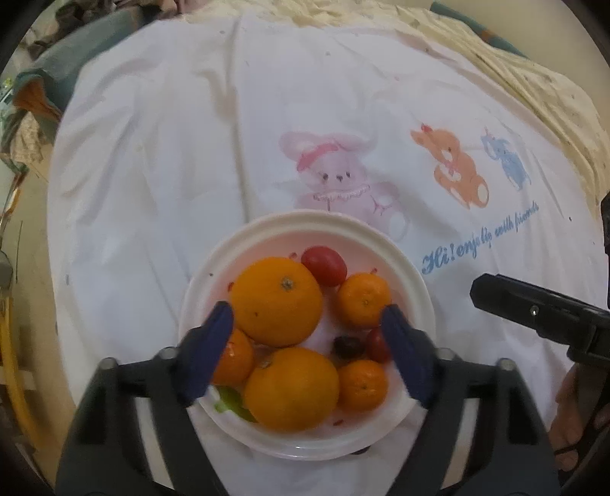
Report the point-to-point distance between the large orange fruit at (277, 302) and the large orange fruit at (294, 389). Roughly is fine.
5 centimetres
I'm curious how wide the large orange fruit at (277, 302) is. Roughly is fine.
6 centimetres
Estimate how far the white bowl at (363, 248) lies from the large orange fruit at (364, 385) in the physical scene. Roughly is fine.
11 centimetres
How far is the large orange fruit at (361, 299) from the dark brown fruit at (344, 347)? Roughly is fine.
4 centimetres
